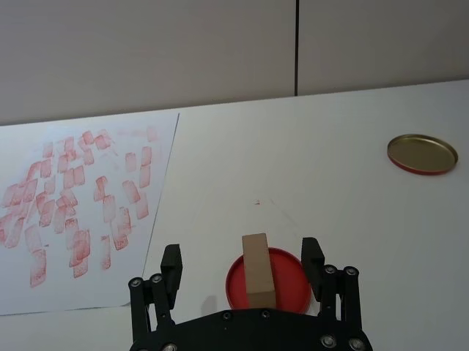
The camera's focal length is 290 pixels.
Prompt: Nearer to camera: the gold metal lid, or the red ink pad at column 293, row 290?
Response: Closer: the red ink pad

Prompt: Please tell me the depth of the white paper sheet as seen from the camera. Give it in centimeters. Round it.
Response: Roughly 30 cm from the viewpoint.

